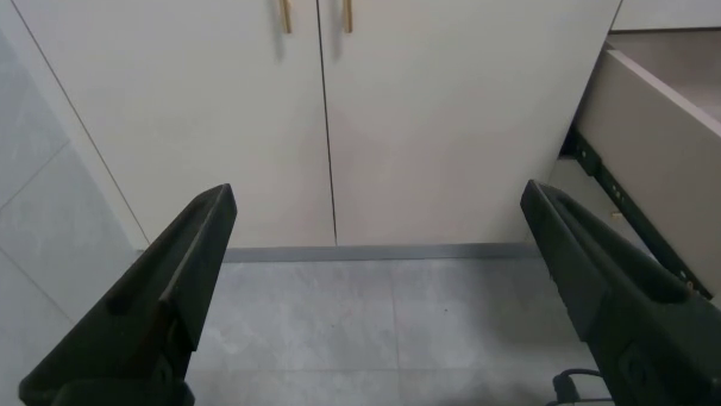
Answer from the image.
Question: In three-dimensional space, how far apart are the cabinet doors at (333, 112) and the surface at (538, 383) in inches?
Answer: Approximately 25.5 inches.

Question: In three-dimensional space, how far apart are the surface at (24, 85) and the surface at (461, 114) in inches?
Answer: Approximately 26.3 inches.

Question: In three-dimensional space, how far apart are the surface at (87, 114) and the surface at (361, 205) in inches?
Answer: Approximately 19.6 inches.

Question: In three-dimensional space, how far apart are the surface at (494, 372) and the surface at (395, 97) in inches?
Answer: Approximately 22.3 inches.

Question: What's the distance from my viewpoint to the cabinet doors at (333, 112) in inches?
Answer: Around 25.0 inches.

Question: What distance separates the surface at (494, 372) from the camera in inches?
Answer: The camera is 30.0 inches from the surface at (494, 372).

Question: Give the depth of the surface at (24, 85) relative to the camera. Answer in inches.
Answer: Depth: 21.6 inches.

